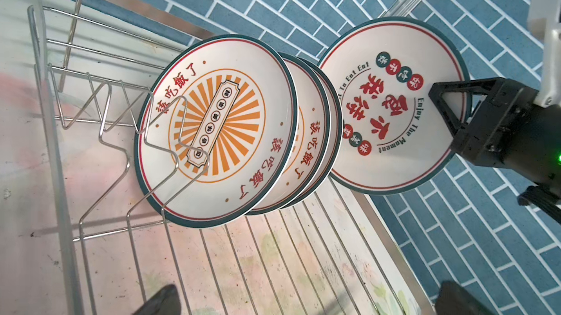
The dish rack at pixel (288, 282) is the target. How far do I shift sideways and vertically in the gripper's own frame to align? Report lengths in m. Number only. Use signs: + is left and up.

(0.022, -0.208)

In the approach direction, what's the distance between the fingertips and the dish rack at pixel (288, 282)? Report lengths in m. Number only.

0.162

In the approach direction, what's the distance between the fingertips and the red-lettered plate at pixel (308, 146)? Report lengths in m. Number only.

0.191

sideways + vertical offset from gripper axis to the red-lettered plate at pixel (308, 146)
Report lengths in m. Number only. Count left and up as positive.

(-0.004, -0.045)

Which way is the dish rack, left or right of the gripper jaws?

left

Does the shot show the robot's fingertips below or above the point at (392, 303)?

above

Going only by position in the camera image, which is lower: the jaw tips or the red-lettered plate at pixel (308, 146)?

the jaw tips

